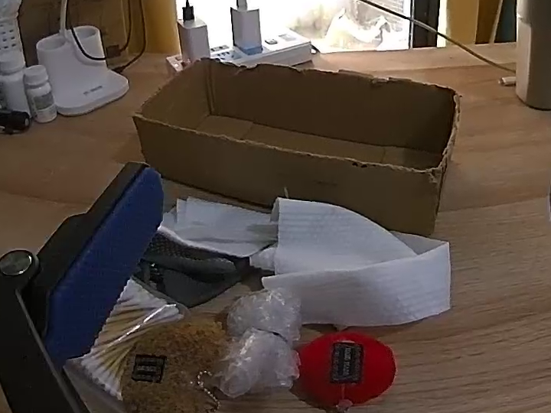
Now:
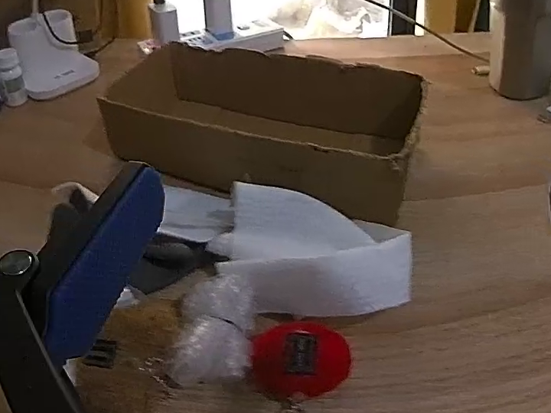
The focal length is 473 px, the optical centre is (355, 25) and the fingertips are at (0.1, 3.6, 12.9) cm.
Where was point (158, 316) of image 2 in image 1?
[205, 330]
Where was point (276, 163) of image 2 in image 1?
[313, 177]
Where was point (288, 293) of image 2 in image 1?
[332, 304]
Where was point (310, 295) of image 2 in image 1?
[353, 306]
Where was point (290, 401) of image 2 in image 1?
[337, 409]
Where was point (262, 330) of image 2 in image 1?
[307, 340]
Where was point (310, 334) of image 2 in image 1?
[354, 343]
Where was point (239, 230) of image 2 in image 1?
[281, 245]
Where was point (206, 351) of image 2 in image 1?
[255, 363]
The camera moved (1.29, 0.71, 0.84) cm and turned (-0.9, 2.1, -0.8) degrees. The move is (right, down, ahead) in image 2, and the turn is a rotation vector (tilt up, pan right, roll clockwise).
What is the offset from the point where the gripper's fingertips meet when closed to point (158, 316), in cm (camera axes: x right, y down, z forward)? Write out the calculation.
Match in image 1: (205, 330)
Lens distortion: too large to triangulate
Depth ≈ 19.2 cm
Right of the camera ≈ -10.1 cm
Down from the camera ≈ 14.8 cm
From the fingertips = (right, down, depth) - fingertips = (-10.1, 14.8, 19.2) - (0.1, 3.6, 12.9) = (-10.2, 11.2, 6.3) cm
Would closing now pinch that exact spot? no
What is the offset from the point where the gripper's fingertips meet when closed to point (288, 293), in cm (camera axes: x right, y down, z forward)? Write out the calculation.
Match in image 1: (332, 304)
Lens distortion: too large to triangulate
Depth ≈ 22.5 cm
Right of the camera ≈ -3.6 cm
Down from the camera ≈ 14.5 cm
From the fingertips = (right, down, depth) - fingertips = (-3.6, 14.5, 22.5) - (0.1, 3.6, 12.9) = (-3.7, 10.9, 9.6) cm
Would closing now pinch that exact spot? no
